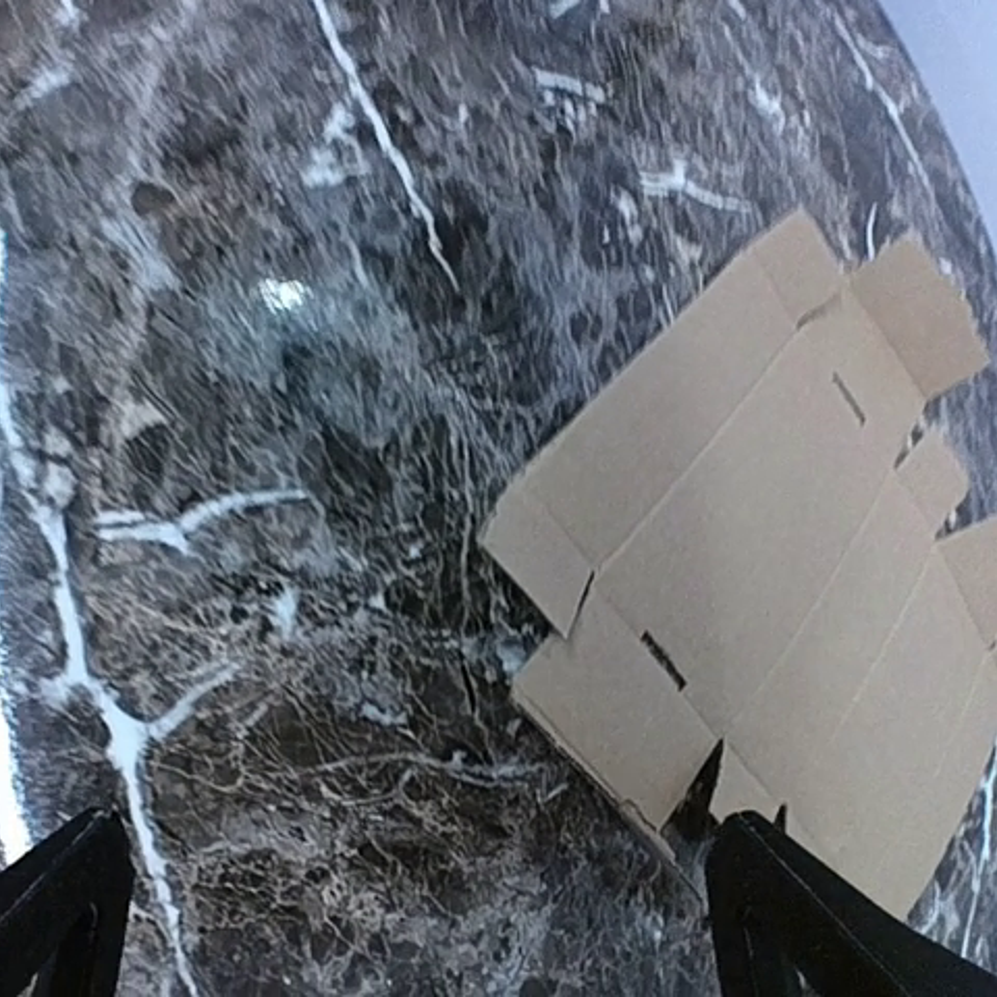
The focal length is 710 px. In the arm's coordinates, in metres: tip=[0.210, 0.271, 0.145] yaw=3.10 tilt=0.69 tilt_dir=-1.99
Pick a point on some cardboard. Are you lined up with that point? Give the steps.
Cardboard: at (746, 582)
Spot straight below the gripper: (304, 736)
Offset right in the picture ≈ 0.181 m
Offset up in the picture ≈ 0.052 m
Picture right, in the arm's axes = (cos(yaw), sin(yaw)) = (cos(3.10), sin(3.10)) = (-0.999, 0.042)
Picture up, in the arm's axes = (-sin(yaw), cos(yaw)) = (-0.042, -0.999)
Move = offset right · picture right + offset up · picture up = 0.181 · (-0.999, 0.042) + 0.052 · (-0.042, -0.999) = (-0.183, -0.044) m
Target = tip + move = (0.210, 0.271) + (-0.183, -0.044) = (0.027, 0.227) m
Length of the move = √((-0.183)² + (-0.044)²) = 0.188 m
Lined up (within 0.02 m)? 0.188 ≥ 0.02, so no
